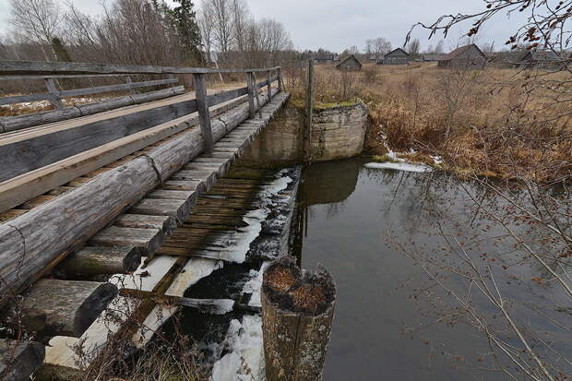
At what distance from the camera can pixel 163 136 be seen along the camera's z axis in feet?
11.8

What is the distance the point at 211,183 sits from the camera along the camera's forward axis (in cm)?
275

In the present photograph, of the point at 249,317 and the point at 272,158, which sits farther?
the point at 272,158

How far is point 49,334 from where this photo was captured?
3.55 ft

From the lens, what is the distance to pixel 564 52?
2.11 meters

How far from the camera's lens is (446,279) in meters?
5.42

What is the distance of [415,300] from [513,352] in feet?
4.93

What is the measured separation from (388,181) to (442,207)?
8.13ft

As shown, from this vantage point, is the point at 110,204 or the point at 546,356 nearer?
the point at 110,204

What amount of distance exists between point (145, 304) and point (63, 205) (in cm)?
250

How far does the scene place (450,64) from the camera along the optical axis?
12844mm

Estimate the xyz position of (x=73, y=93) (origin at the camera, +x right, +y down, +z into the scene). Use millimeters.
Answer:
(-5026, -2290, 5609)

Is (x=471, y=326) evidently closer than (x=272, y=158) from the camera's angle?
Yes

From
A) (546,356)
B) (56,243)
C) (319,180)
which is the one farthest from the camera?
(319,180)

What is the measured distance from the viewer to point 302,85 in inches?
519

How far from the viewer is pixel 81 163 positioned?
7.55 ft

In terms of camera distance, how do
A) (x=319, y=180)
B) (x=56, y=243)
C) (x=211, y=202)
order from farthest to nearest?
1. (x=319, y=180)
2. (x=211, y=202)
3. (x=56, y=243)

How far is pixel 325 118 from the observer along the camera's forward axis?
1072cm

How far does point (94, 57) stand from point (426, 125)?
55.7 ft

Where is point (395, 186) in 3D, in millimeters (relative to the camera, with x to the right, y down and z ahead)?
(4585, -155, 9953)

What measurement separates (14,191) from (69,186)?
1.03ft

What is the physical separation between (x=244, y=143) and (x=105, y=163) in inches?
80.3

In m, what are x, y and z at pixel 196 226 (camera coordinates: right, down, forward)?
(-1.96, 0.79, 5.21)
